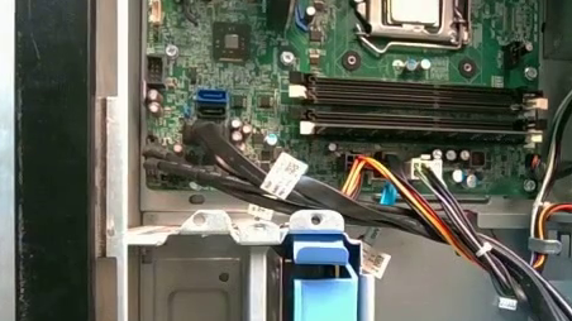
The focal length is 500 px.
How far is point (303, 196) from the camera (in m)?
0.232
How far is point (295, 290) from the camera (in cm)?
15.6
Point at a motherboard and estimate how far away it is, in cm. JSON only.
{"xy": [333, 37], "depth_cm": 29.8}
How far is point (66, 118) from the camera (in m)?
0.128
